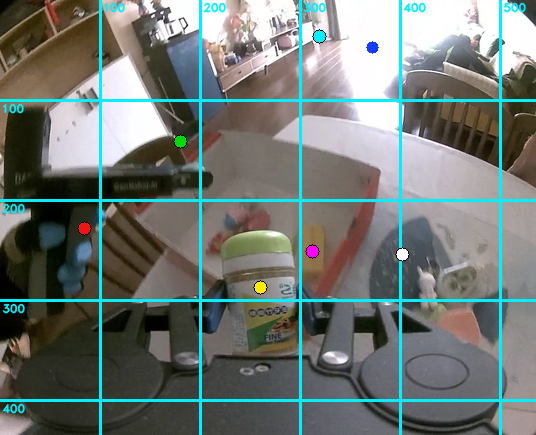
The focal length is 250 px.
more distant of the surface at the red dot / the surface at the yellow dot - the surface at the red dot
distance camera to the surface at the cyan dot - 134.0 inches
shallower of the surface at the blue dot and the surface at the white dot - the surface at the white dot
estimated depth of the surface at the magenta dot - 12.4 inches
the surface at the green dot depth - 80.9 inches
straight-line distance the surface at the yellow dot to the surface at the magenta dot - 8.2 inches
